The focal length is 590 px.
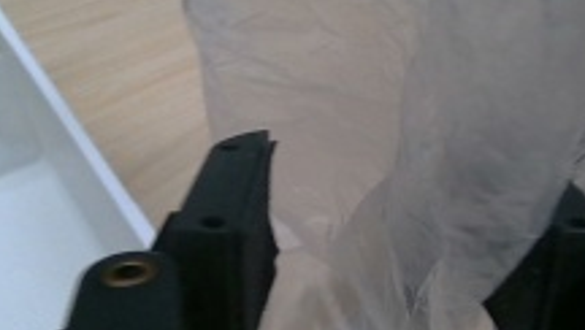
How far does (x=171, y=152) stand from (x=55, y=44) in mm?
115

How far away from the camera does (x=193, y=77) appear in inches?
13.28

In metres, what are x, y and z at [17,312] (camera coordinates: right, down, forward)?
(-0.113, 0.061, 0.248)

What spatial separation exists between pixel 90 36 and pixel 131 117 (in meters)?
0.076

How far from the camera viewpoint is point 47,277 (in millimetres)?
257

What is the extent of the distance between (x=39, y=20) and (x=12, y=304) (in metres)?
0.194

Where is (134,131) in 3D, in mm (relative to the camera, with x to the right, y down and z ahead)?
(-82, -17, 312)

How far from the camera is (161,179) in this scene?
0.953 ft

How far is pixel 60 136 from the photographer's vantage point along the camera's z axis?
22.6cm

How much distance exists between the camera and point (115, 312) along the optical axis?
68mm

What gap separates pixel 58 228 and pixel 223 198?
0.694 feet

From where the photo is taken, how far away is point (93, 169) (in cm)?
19.6

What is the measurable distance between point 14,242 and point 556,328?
0.812 feet

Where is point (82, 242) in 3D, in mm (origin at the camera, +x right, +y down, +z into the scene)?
(-93, 35, 268)

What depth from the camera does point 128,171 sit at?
0.965ft

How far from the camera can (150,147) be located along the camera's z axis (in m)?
0.304

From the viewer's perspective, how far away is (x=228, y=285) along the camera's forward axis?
80 millimetres
